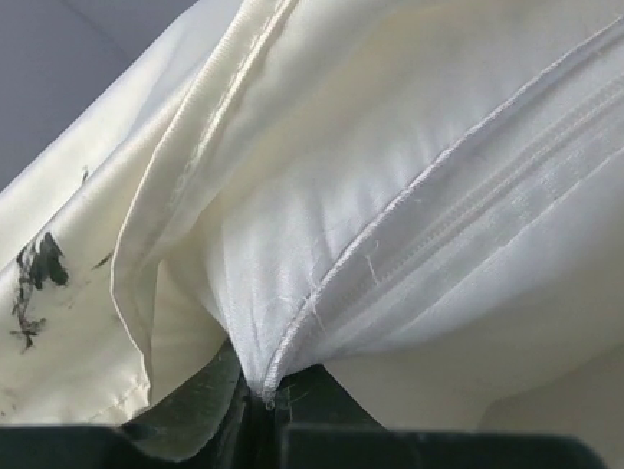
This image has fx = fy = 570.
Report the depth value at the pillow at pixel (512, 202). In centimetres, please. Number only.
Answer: 10.9
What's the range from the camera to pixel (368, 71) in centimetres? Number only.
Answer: 10.7
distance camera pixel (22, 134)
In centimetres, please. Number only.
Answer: 78.8
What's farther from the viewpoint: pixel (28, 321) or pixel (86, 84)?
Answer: pixel (86, 84)
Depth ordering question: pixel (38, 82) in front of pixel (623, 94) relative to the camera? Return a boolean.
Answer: false
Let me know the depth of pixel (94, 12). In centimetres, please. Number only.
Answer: 84.5
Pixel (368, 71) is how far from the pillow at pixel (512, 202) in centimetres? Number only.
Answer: 3.7
